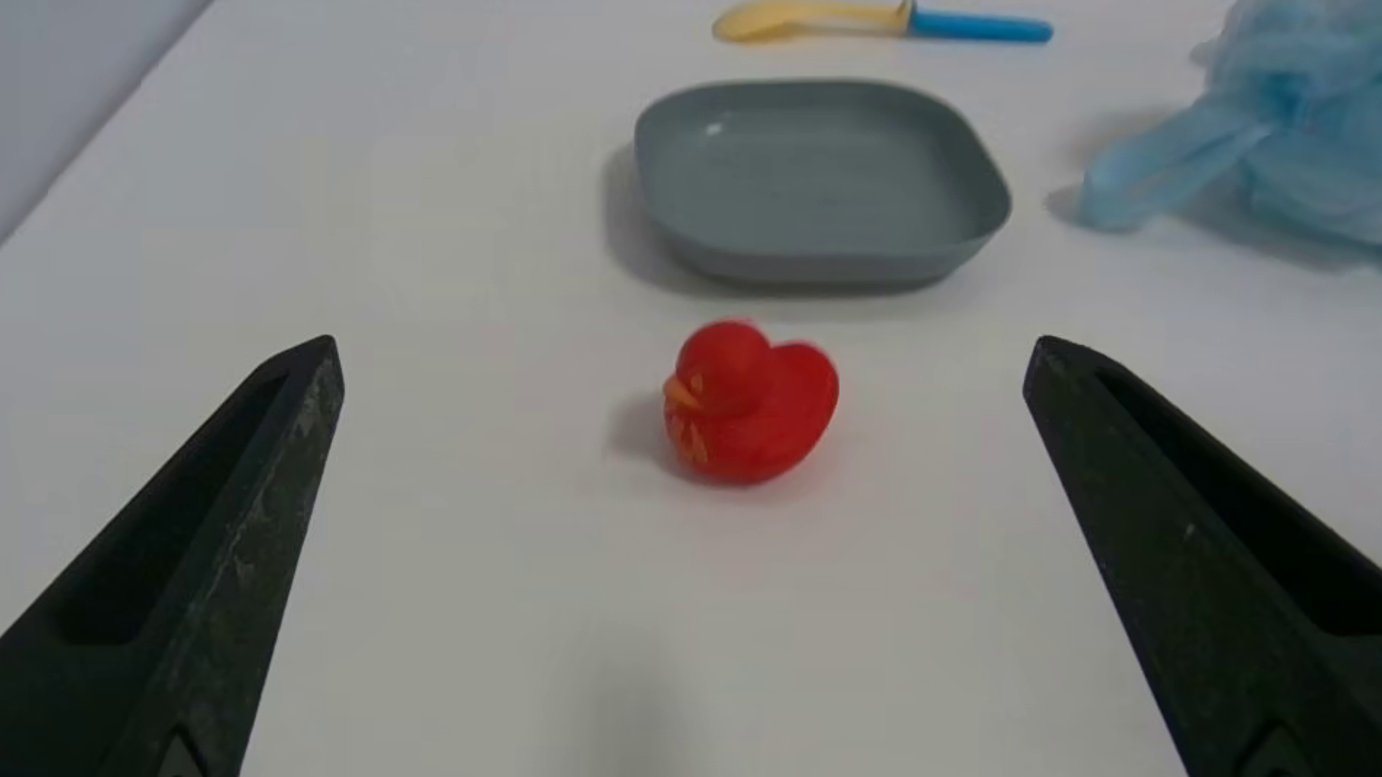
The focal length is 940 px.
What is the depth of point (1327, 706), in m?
0.07
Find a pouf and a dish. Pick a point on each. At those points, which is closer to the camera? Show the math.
Pouf: at (1365, 120), depth ≈ 30.5 cm
Dish: at (819, 178), depth ≈ 38.0 cm
Depths: 30.5 < 38.0
Closer: pouf
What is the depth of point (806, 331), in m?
0.32
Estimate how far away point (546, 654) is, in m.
0.23
